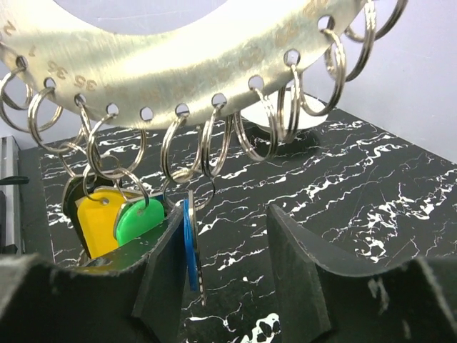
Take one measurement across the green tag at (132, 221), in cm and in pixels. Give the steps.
Real size ≈ 2.0 cm
Endpoints: (115, 231), (162, 205)
Size in the image = √((162 − 115)² + (231 − 205)²) = 54 px
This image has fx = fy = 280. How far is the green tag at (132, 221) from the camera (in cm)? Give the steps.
Depth = focal length × real size ÷ size in the image = 280 × 2.0 ÷ 54 = 10.4 cm
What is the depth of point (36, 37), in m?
0.083
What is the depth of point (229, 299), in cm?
32.0
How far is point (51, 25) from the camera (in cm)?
8.2
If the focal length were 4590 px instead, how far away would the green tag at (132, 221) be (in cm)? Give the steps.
Depth = focal length × real size ÷ size in the image = 4590 × 2.0 ÷ 54 = 170.0 cm
